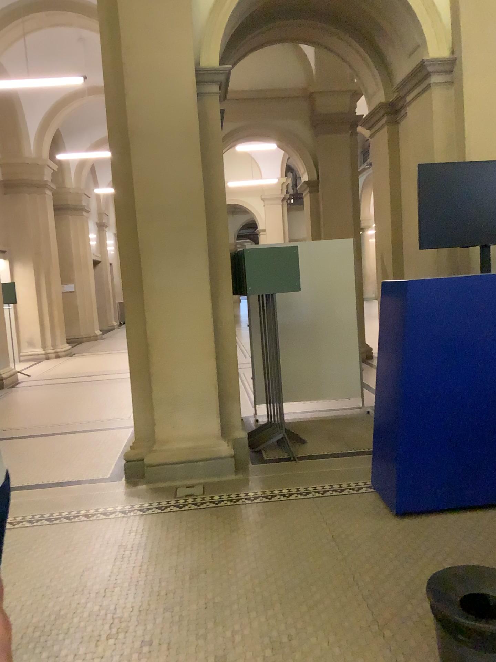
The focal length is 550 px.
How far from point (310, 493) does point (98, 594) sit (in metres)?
1.63

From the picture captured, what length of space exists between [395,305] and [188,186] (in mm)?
1901

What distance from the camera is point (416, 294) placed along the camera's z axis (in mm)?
3314

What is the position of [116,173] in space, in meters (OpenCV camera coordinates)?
(-1.03, -1.20, 4.25)

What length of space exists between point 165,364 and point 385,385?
1.75 m

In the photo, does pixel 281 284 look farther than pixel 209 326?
Yes

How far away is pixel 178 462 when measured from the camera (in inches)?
173

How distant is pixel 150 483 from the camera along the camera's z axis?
416cm

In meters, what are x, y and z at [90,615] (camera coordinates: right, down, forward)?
(-0.74, 1.34, 2.58)

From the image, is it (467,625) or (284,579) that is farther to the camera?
(284,579)

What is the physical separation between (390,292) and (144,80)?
8.13 ft

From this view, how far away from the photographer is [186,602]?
8.63 feet

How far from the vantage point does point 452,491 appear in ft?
11.3

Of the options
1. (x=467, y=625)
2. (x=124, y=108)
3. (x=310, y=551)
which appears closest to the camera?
(x=467, y=625)

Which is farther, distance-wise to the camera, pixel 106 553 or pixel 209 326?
pixel 209 326

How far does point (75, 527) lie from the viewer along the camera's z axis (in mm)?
3551

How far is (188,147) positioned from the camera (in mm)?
4215

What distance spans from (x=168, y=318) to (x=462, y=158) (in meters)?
2.65

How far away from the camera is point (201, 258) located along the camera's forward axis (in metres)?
4.38

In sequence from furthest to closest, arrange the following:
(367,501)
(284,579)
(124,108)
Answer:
(124,108)
(367,501)
(284,579)

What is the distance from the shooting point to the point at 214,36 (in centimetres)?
426

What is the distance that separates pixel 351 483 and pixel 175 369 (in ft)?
5.21

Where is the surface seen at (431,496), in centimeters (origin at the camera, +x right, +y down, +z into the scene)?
(113, 104, 342)
